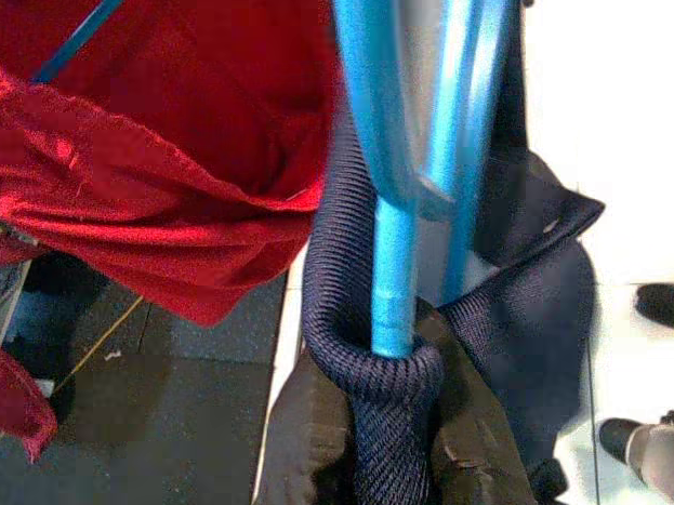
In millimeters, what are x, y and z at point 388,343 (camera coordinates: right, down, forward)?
(8, 13, 65)

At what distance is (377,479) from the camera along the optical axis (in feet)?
0.207

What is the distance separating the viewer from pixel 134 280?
0.401 m

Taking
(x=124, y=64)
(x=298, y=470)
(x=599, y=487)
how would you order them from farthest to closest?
(x=599, y=487), (x=124, y=64), (x=298, y=470)

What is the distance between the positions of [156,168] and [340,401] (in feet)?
0.985

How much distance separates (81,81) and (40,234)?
0.118m

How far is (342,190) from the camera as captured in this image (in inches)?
2.85

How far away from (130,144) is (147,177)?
32 mm

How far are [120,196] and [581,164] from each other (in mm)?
834

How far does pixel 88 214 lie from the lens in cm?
32.1

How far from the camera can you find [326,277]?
0.071 meters

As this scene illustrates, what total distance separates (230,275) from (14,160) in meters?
0.191

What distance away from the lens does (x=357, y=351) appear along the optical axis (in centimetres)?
6.4

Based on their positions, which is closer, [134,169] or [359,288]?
[359,288]

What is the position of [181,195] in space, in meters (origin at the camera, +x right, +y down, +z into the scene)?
(-0.122, -0.045, 0.345)

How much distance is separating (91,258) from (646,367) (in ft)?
2.526

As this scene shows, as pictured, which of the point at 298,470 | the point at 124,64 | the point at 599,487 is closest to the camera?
the point at 298,470

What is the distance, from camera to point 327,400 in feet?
0.218

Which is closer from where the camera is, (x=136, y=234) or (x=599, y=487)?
(x=136, y=234)

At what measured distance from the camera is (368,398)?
6.3 centimetres

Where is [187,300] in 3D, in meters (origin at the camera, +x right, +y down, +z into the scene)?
(-0.151, 0.048, 0.444)

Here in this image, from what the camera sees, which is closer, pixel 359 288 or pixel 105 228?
pixel 359 288

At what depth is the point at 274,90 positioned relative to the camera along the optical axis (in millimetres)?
379
